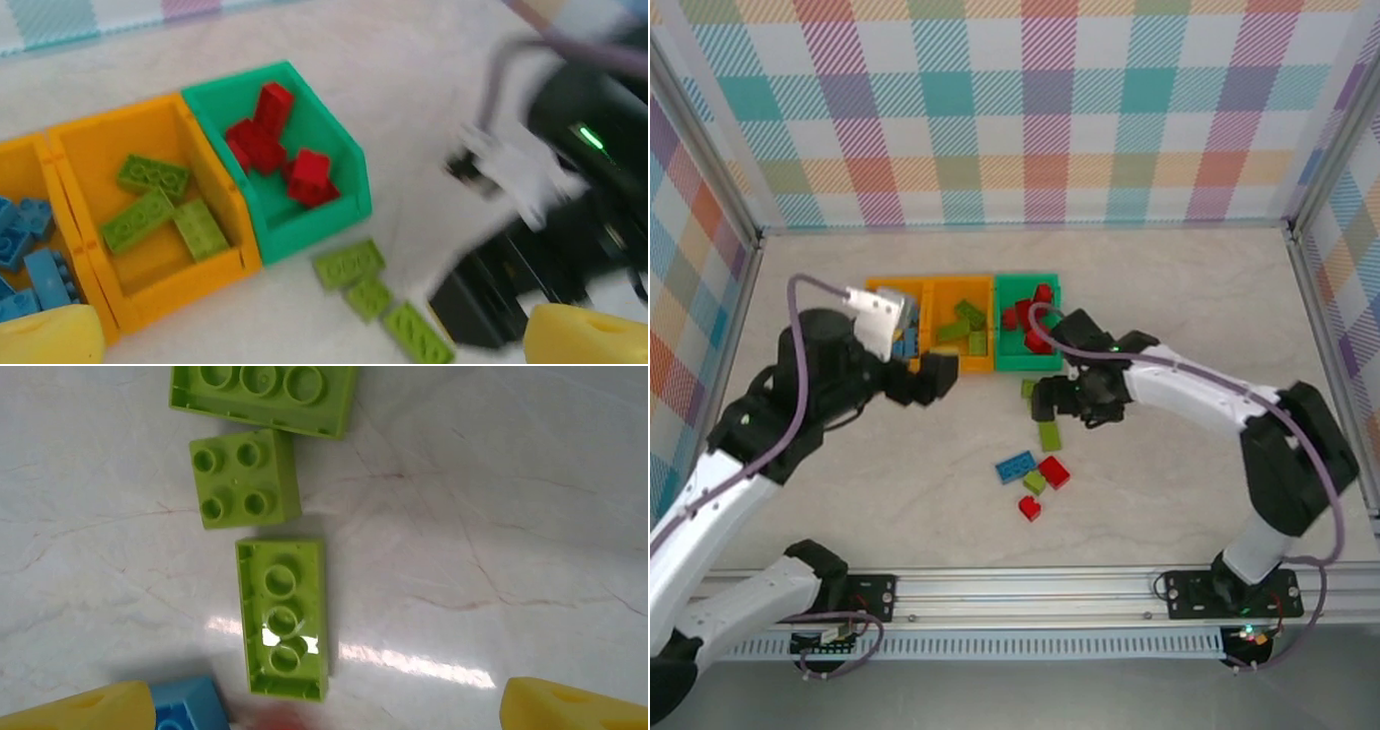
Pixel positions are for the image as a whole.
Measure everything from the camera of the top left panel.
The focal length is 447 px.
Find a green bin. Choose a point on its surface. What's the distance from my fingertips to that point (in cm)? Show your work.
Where the fingertips would meet: pixel (314, 328), depth ~ 9.3 cm
Green bin: pixel (304, 233), depth ~ 39.5 cm
Ahead = object depth - fingertip depth = 39.5 - 9.3 = 30.2 cm
Right of the fingertips ~ -0.6 cm
Down from the fingertips ~ 2.9 cm
Distance = sqrt(ahead**2 + right**2 + down**2) = sqrt(30.2**2 + (-0.6)**2 + 2.9**2) = 30.3 cm
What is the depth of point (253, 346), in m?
0.37
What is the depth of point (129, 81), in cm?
52.7
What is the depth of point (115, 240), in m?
0.39
